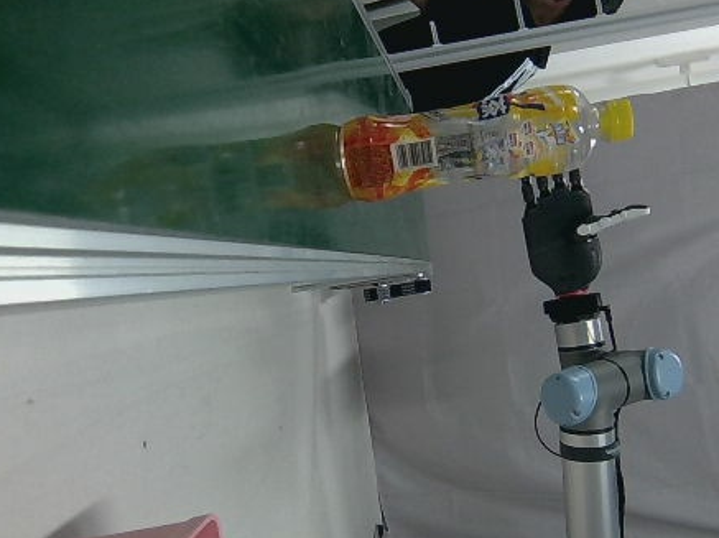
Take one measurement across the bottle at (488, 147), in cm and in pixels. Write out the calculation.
Actual size: about 5.7 cm
Edge pixels: (482, 102), (492, 174)
Apparent size = sqrt((492 - 482)^2 + (174 - 102)^2) = 73 px
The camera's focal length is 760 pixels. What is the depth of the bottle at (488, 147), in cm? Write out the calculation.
Depth = focal length * actual size / apparent size = 760 * 5.7 / 73 = 59.3 cm
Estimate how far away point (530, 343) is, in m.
1.53
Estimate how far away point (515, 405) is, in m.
1.54
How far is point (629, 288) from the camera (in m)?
1.50
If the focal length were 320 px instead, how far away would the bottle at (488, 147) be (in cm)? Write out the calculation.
Depth = focal length * actual size / apparent size = 320 * 5.7 / 73 = 25.0 cm
